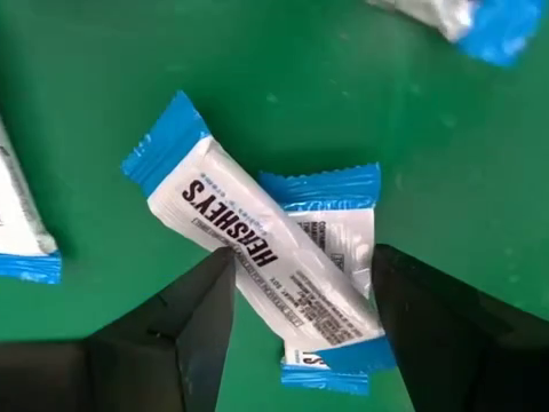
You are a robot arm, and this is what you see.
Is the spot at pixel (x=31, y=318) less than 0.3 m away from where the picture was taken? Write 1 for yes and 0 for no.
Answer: 1
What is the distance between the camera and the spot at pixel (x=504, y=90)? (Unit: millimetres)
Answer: 95 mm
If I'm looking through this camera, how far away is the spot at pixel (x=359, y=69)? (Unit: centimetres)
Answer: 9.3 cm
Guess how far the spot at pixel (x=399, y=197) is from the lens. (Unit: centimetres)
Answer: 11.1 cm
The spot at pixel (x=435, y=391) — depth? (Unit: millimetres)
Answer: 75 mm
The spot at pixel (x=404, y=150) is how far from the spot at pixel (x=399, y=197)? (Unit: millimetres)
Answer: 15 mm
